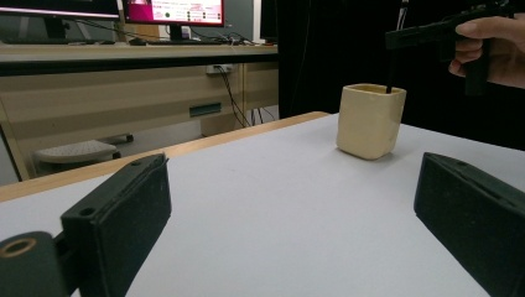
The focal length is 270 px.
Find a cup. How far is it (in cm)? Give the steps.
Location: (370, 108)
Endpoints: (339, 116), (399, 126)
Size in pixels = sqrt((399 - 339)^2 + (126 - 116)^2) = 61 px
Real size ≈ 9.6 cm
Depth = focal length * real size / size in pixels = 270 * 9.6 / 61 = 42.5 cm
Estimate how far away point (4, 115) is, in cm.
105.7
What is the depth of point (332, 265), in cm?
23.4
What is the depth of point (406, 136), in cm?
54.7
